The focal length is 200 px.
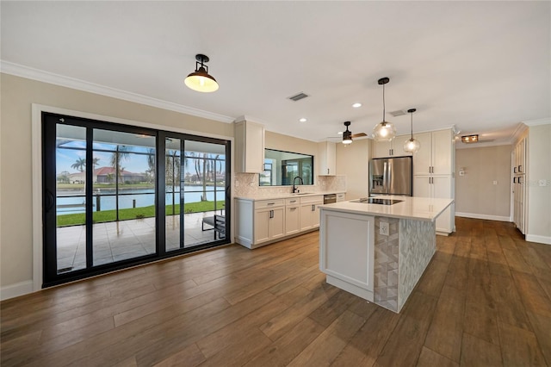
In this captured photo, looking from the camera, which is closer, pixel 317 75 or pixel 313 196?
pixel 317 75

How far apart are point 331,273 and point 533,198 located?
4.87m

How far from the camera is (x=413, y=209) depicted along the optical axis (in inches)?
82.4

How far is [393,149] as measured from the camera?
5.25 meters

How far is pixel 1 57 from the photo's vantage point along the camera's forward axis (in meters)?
2.00

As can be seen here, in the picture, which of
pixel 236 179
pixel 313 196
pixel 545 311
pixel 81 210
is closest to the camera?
pixel 545 311

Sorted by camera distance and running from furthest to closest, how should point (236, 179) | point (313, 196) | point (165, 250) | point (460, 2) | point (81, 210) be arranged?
point (313, 196) > point (236, 179) > point (165, 250) > point (81, 210) > point (460, 2)

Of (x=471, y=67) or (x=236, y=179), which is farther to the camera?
(x=236, y=179)

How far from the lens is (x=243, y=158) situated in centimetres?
390

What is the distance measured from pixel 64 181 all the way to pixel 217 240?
2.33 m

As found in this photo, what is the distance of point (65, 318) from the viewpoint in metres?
1.86

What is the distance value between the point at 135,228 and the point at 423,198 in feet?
15.4

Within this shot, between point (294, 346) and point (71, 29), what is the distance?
10.1 ft

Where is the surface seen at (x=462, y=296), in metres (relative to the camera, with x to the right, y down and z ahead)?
(2.02, 1.22, 2.17)

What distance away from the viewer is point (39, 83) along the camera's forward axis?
2.32 meters

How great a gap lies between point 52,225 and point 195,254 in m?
1.82

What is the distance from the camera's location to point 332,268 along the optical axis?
2402 millimetres

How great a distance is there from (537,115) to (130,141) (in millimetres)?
6969

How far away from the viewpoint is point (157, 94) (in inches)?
113

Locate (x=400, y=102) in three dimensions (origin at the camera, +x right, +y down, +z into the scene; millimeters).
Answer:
(1918, -1245, 3076)

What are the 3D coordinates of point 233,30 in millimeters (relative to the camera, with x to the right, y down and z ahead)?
(-340, -1245, 1638)

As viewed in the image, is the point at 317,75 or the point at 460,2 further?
the point at 317,75

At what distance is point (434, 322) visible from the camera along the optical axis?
179 centimetres
